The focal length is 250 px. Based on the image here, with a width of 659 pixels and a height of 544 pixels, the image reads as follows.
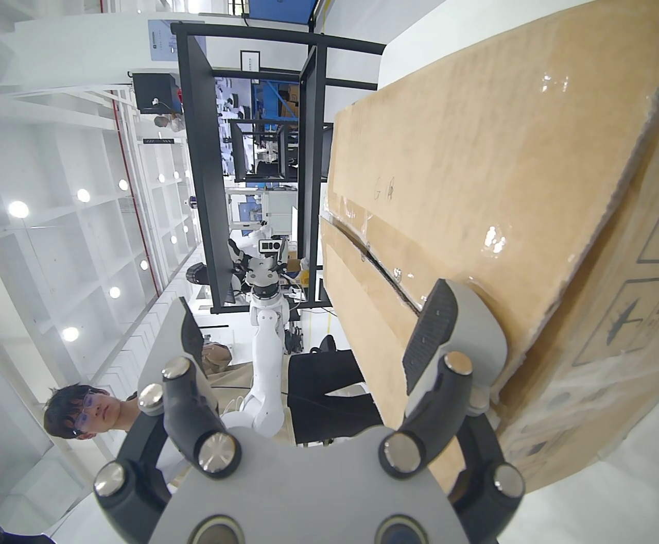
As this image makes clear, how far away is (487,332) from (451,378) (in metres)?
0.02

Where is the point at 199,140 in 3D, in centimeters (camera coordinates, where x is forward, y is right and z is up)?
(64.7, -33.4, 34.6)

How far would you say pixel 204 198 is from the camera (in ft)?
2.26

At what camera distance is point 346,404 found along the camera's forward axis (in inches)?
36.66

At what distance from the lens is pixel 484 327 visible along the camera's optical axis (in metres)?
0.08

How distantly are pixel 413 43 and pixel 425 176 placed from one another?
0.44 metres

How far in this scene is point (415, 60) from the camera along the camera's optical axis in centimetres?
39.2

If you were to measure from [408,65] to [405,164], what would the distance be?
42.3 centimetres

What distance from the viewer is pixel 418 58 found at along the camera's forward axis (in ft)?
1.26

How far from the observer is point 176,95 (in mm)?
2997

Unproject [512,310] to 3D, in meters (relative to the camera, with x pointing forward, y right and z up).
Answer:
(0.080, 0.062, -0.013)

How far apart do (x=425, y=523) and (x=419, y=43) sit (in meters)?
0.55

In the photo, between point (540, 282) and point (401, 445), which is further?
point (540, 282)

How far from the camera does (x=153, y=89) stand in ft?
9.49

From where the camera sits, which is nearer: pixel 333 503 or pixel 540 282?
pixel 333 503

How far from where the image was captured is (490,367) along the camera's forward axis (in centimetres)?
7.2

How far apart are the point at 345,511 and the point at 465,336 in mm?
55

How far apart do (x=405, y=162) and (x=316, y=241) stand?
66.4 cm

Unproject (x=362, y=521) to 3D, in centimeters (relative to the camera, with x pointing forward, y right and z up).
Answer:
(5.4, 0.9, -5.7)

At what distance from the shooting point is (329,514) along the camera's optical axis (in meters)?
0.06
